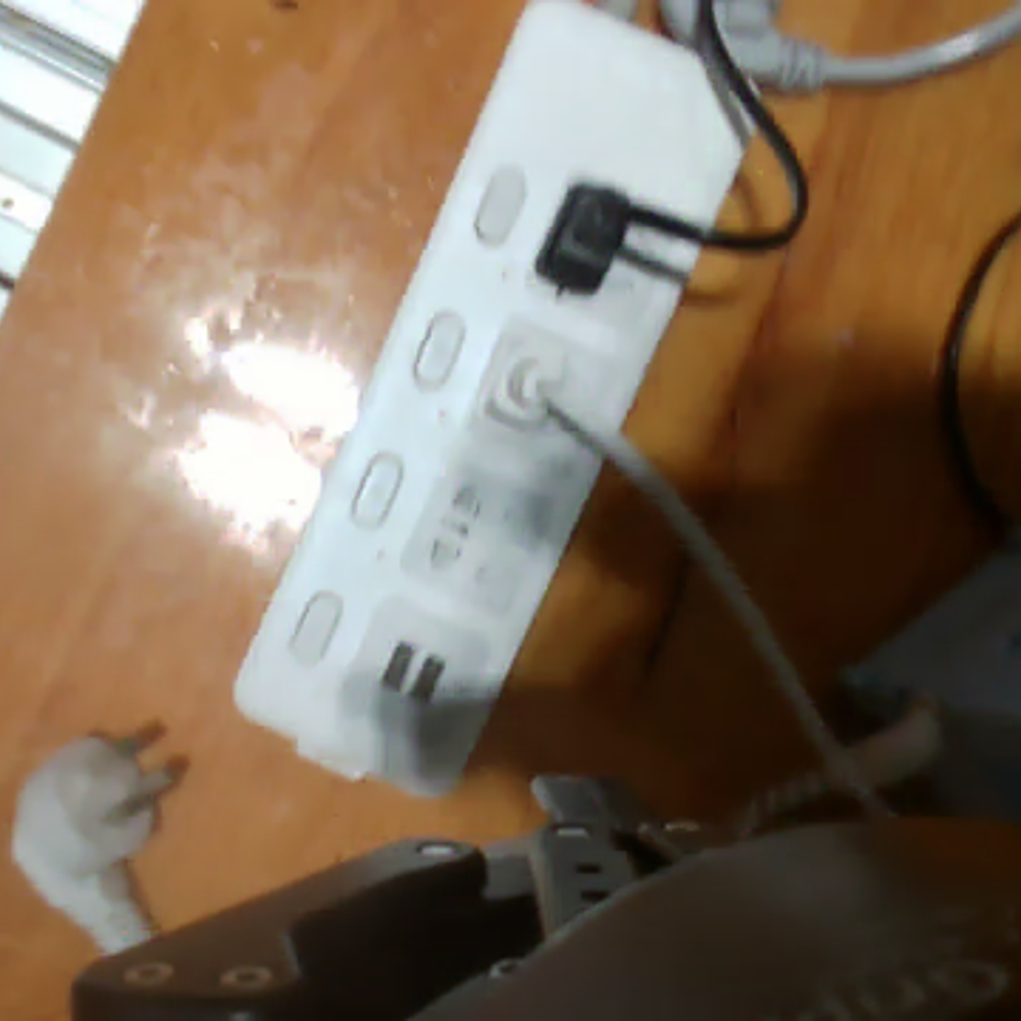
- If the grey-white plug at (89, 792) tows the black plug at (585, 239) behind it, which way is the pair heading in the image, right or left?
- left
- Is the grey-white plug at (89, 792) most distant from the right or left edge of the photo?
- right
